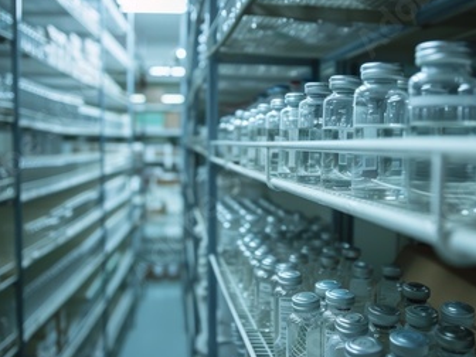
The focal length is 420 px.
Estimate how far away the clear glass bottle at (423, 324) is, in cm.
68.7
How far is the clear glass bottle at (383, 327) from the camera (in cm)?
72.2
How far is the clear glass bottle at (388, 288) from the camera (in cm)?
94.7
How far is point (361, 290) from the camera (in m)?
0.95
